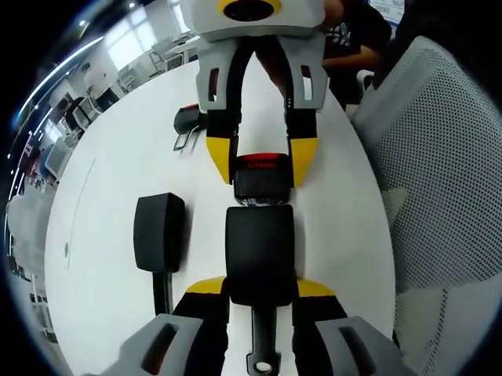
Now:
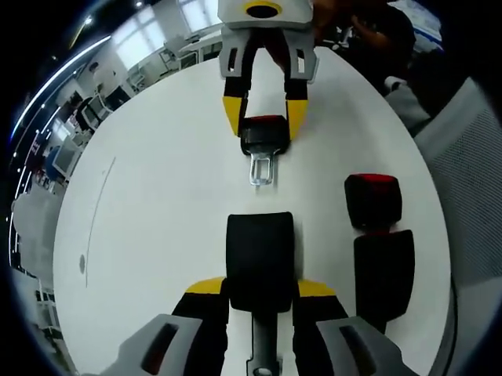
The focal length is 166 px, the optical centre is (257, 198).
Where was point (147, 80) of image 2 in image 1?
[137, 81]
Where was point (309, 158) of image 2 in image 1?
hidden
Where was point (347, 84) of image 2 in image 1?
hidden
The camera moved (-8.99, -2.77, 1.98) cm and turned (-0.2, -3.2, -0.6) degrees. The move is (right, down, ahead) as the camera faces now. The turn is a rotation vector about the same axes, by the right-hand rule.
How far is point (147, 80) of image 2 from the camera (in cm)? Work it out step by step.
Match in image 1: (137, 81)
Lens distortion: too large to triangulate
Depth ~ 255.1 cm
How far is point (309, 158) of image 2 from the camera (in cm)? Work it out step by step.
Match in image 1: hidden, so can't triangulate
Depth ~ 16.5 cm
